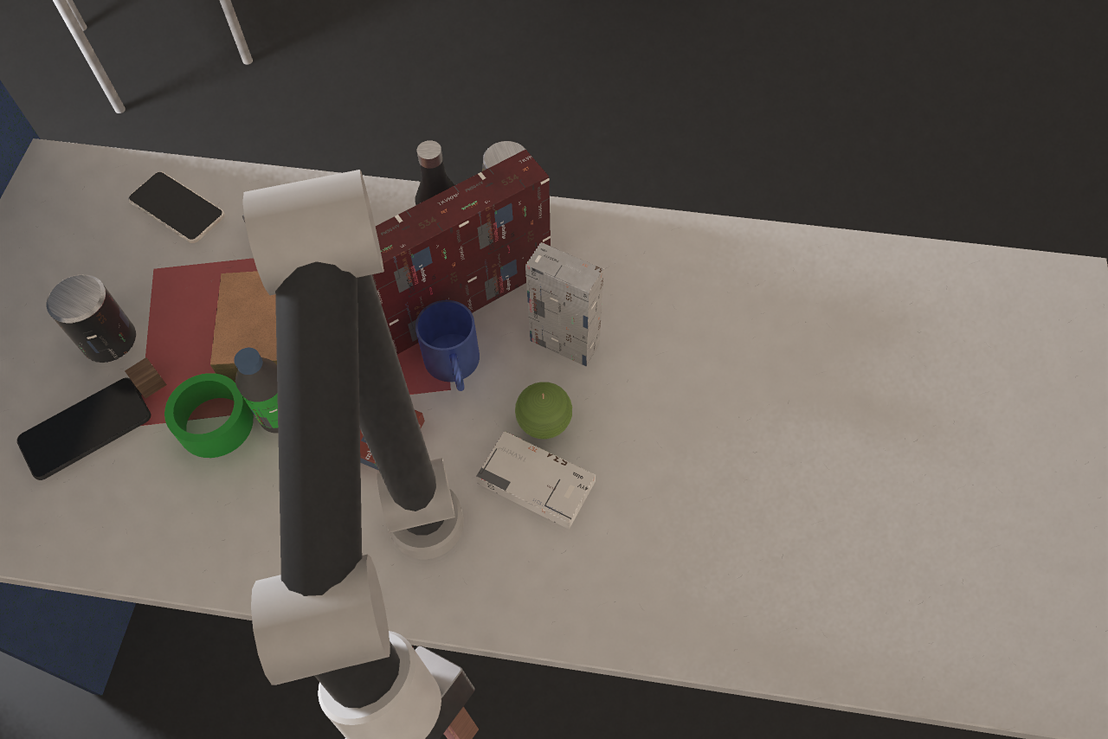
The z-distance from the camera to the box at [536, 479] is 3.9 feet.
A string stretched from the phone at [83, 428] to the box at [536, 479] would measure 1.9 feet.
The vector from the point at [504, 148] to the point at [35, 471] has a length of 2.4 feet.
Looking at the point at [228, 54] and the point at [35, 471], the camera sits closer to the point at [35, 471].
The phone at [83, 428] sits 4.1 feet from the camera.
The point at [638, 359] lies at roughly 4.3 feet from the camera.
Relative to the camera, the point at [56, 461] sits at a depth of 4.1 feet.
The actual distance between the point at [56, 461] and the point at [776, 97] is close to 7.0 feet.
